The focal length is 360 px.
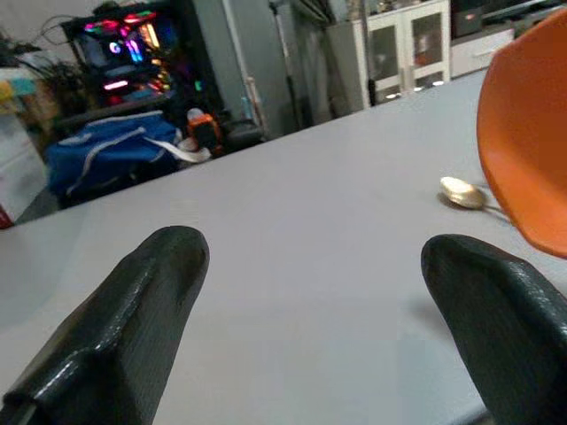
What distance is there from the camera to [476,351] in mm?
80

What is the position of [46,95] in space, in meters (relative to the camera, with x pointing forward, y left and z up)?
(1.122, 0.762, 0.365)

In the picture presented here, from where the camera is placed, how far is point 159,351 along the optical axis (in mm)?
74

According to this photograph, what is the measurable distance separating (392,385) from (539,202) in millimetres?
155

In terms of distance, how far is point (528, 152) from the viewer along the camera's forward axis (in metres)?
0.247

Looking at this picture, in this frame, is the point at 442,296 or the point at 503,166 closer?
the point at 442,296

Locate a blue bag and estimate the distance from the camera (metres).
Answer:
(116, 155), 0.813 metres

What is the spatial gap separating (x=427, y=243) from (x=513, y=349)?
3.9 centimetres

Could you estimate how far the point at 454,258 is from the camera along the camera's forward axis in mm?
86

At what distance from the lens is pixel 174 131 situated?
0.997 m

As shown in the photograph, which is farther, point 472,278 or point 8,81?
point 8,81

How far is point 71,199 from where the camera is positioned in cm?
86.0

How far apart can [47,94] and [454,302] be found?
1375 millimetres

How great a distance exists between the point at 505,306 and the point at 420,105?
33.89 inches

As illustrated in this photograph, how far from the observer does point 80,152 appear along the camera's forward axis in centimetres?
80.4

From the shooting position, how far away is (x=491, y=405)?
0.075m

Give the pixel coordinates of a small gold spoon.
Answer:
(461, 191)

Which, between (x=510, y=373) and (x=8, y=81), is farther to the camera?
(x=8, y=81)

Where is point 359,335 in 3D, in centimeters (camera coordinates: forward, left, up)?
(28.1, -5.7, -9.8)
